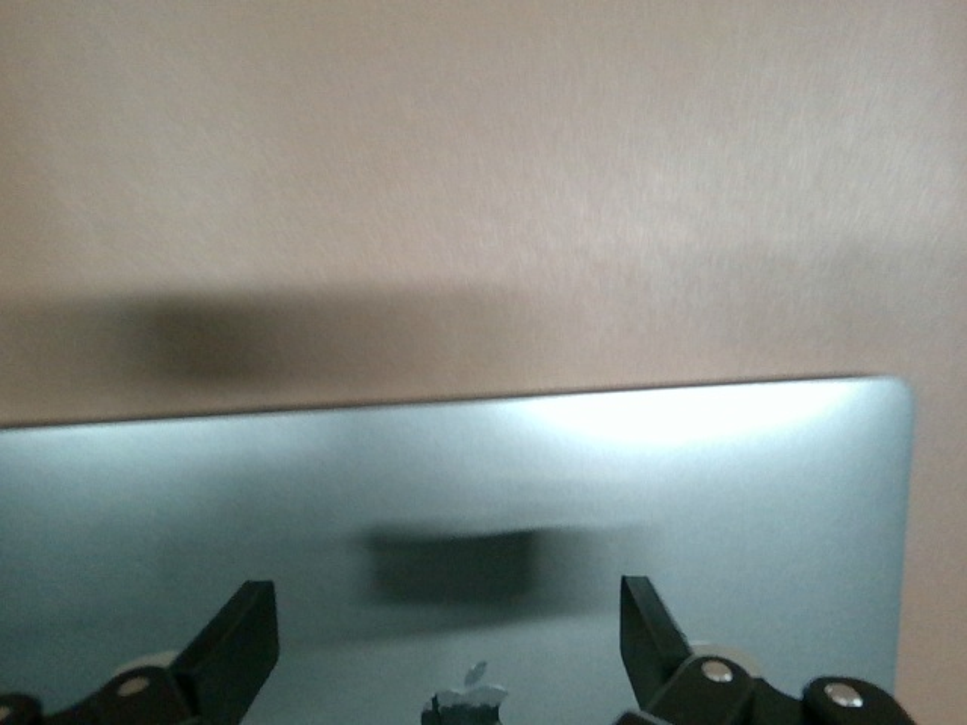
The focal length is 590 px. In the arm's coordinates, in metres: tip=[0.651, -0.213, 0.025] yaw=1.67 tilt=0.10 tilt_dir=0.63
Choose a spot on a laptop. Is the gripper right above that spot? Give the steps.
Laptop: pixel (434, 539)
Where the gripper would land: (452, 548)
Error right in the picture ≈ -0.005 m
Error up in the picture ≈ 0.002 m
Picture right, in the arm's axes = (cos(yaw), sin(yaw)) = (cos(1.67), sin(1.67)) = (-0.099, 0.995)
Picture up, in the arm's axes = (-sin(yaw), cos(yaw)) = (-0.995, -0.099)
Move = error right × picture right + error up × picture up = -0.005 × (-0.099, 0.995) + 0.002 × (-0.995, -0.099) = (-0.001, -0.005) m
Target = tip + move = (0.651, -0.213) + (-0.001, -0.005) = (0.650, -0.218) m
Distance to move = √((-0.001)² + (-0.005)²) = 0.005 m
Lined up (within 0.02 m)? 0.005 < 0.02, so yes
